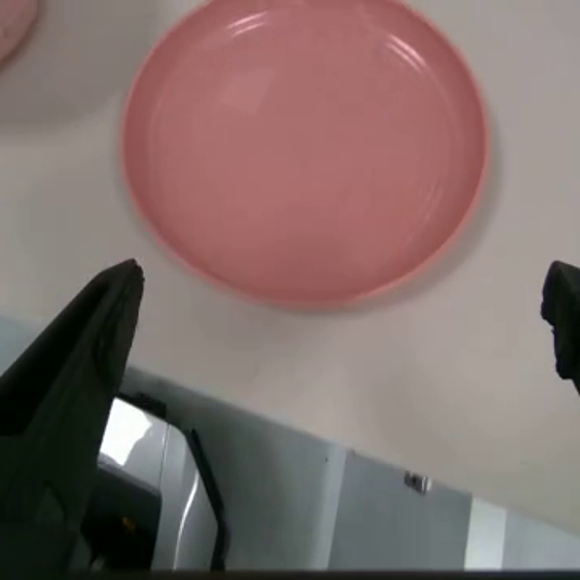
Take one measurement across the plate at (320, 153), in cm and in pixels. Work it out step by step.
Real size ≈ 16.6 cm
Edges: (123, 153), (487, 153)
Apparent size = 487 - 123 = 364 px
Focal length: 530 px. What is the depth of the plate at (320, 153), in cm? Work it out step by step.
Distance from the camera = focal length · real size / apparent size = 530 · 16.6 / 364 = 24.2 cm
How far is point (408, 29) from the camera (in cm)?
25.2
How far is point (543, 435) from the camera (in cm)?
22.1
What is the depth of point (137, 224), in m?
0.25
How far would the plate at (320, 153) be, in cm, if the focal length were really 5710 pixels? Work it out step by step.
Distance from the camera = focal length · real size / apparent size = 5710 · 16.6 / 364 = 260.4 cm
